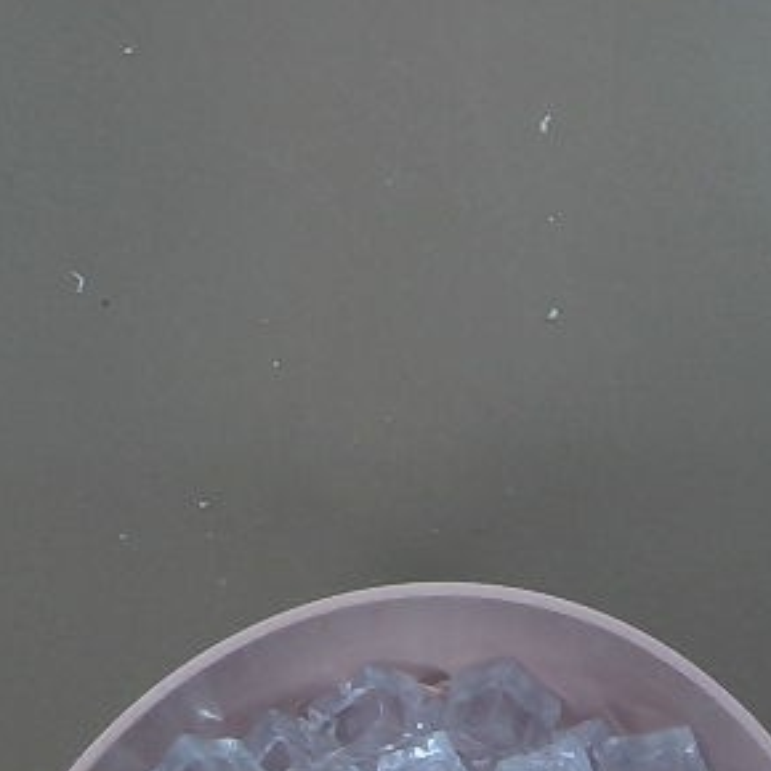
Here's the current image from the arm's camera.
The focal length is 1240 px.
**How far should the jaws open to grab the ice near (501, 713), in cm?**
2.6

